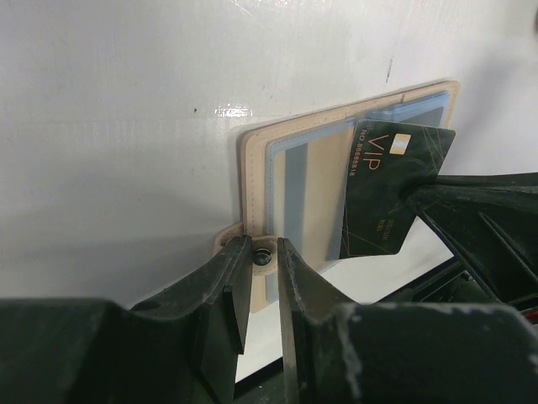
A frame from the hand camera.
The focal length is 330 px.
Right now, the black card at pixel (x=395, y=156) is 8.3 centimetres from the gripper tips.
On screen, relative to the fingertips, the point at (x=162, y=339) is lower.
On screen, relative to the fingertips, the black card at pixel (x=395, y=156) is higher.
